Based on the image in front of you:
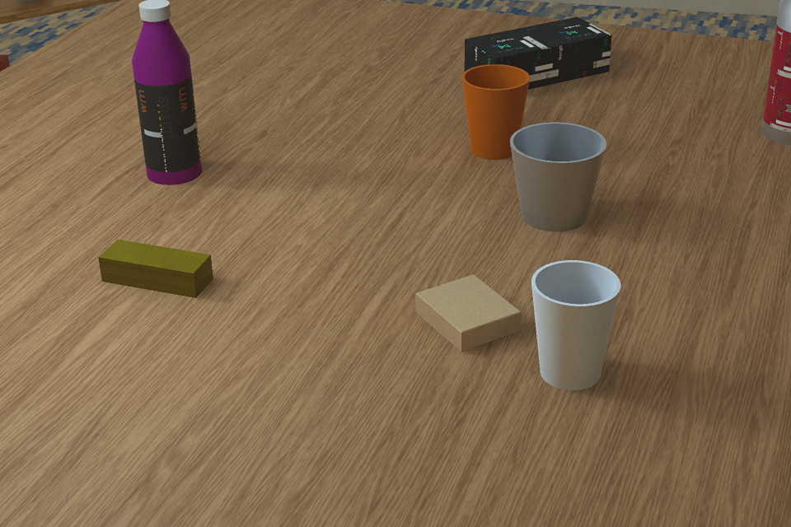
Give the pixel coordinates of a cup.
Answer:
[494, 108]

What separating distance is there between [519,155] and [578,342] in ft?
0.898

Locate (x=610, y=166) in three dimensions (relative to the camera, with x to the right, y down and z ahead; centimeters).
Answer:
(22.7, -10.2, 133.1)

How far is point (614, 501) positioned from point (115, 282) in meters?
0.507

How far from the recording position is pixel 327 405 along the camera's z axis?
3.211 ft

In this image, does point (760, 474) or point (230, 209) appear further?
point (230, 209)

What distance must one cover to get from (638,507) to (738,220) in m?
0.444

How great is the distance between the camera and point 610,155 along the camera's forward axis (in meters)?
1.355

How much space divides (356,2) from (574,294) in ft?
2.999

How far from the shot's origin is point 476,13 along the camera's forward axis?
1754mm

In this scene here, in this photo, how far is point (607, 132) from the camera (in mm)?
1406

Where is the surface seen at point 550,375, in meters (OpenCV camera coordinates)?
(0.122, 0.088, 0.990)

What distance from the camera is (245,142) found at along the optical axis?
1.400 metres

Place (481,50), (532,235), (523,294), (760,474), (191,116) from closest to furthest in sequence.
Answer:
(760,474) → (523,294) → (532,235) → (191,116) → (481,50)

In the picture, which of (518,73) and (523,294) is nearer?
(523,294)

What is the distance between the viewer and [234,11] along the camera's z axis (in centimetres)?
178.0

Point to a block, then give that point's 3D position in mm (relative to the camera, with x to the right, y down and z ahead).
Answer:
[156, 268], at (-212, 4, 1117)

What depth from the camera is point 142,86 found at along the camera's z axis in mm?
1264

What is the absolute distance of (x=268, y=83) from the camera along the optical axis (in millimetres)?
1548
